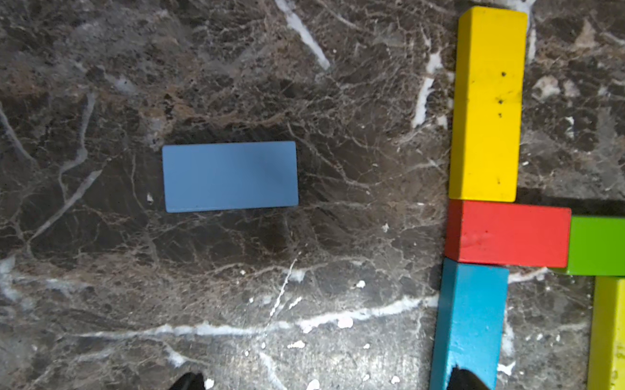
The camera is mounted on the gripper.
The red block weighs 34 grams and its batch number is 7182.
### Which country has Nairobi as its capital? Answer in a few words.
Kenya

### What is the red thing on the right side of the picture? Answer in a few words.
A red rectangular block

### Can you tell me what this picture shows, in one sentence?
Several coloured rectangular blocks lie on a dark, marbled surface with white veins, most of them joined together on the right and one sitting alone on the left.

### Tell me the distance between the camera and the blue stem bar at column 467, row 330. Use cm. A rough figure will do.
16

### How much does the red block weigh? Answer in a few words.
34 grams

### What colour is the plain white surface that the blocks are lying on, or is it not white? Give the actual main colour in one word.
Brown

